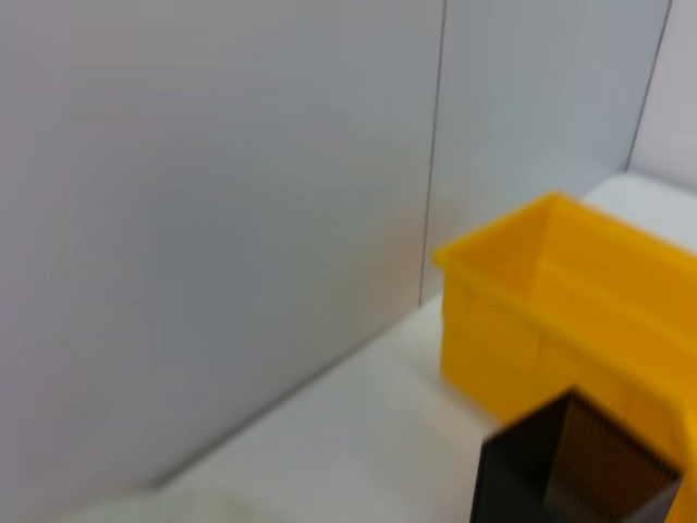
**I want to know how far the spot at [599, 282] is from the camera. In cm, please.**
roughly 52.6 cm

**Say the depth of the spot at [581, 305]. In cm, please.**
roughly 54.4 cm

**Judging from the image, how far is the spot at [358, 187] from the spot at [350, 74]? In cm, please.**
roughly 8.5 cm

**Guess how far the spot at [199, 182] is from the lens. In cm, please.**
roughly 37.6 cm

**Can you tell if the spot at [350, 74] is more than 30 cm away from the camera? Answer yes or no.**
yes

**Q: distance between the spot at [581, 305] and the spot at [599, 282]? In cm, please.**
roughly 2.7 cm

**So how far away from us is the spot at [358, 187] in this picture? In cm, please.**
roughly 48.1 cm

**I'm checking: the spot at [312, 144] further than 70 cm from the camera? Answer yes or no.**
no

